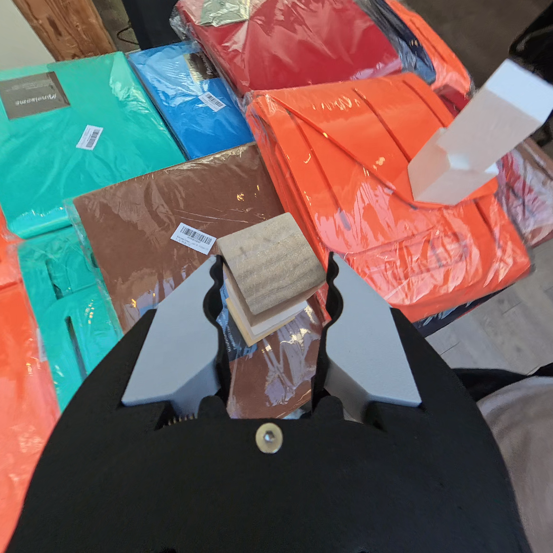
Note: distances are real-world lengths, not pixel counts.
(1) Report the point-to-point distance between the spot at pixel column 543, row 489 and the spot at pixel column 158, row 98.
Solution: 75.4 centimetres
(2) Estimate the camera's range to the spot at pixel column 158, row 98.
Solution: 42.6 centimetres
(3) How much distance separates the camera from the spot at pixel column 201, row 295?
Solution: 9.9 centimetres
